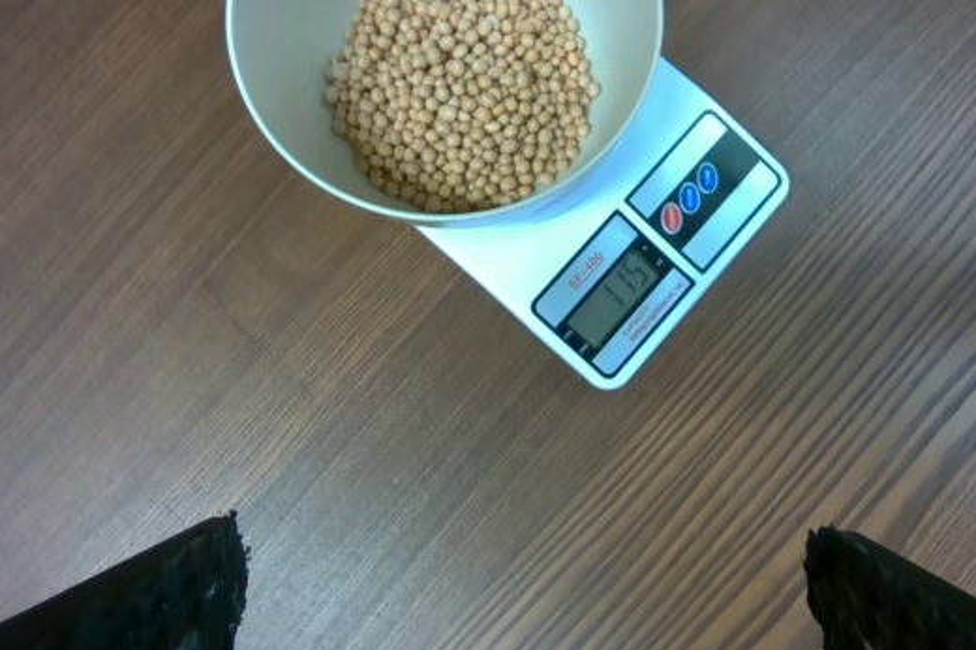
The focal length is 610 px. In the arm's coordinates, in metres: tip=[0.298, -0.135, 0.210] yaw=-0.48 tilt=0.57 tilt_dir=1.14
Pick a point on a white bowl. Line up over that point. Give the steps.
White bowl: at (284, 30)
Where the gripper would land: (551, 454)
Gap right in the image ≈ -0.113 m
Gap up in the image ≈ 0.178 m
Image right, in the arm's axes = (cos(yaw), sin(yaw)) = (cos(-0.48), sin(-0.48)) = (0.887, -0.462)
Image up, in the arm's axes = (-sin(yaw), cos(yaw)) = (0.462, 0.887)
Move = gap right · image right + gap up · image up = -0.113 · (0.887, -0.462) + 0.178 · (0.462, 0.887) = (-0.018, 0.210) m
Target = tip + move = (0.298, -0.135) + (-0.018, 0.210) = (0.280, 0.075) m
Distance to move = √((-0.018)² + 0.210²) = 0.211 m
Lined up already (within 0.02 m)? 0.211 ≥ 0.02, so no
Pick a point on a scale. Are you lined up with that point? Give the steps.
Scale: at (601, 265)
Where the gripper would land: (551, 454)
Gap right in the image ≈ 0.024 m
Gap up in the image ≈ 0.095 m
Image right, in the arm's axes = (cos(yaw), sin(yaw)) = (cos(-0.48), sin(-0.48)) = (0.887, -0.462)
Image up, in the arm's axes = (-sin(yaw), cos(yaw)) = (0.462, 0.887)
Move = gap right · image right + gap up · image up = 0.024 · (0.887, -0.462) + 0.095 · (0.462, 0.887) = (0.065, 0.073) m
Target = tip + move = (0.298, -0.135) + (0.065, 0.073) = (0.363, -0.062) m
Distance to move = √(0.065² + 0.073²) = 0.098 m
Lined up (within 0.02 m)? 0.098 ≥ 0.02, so no
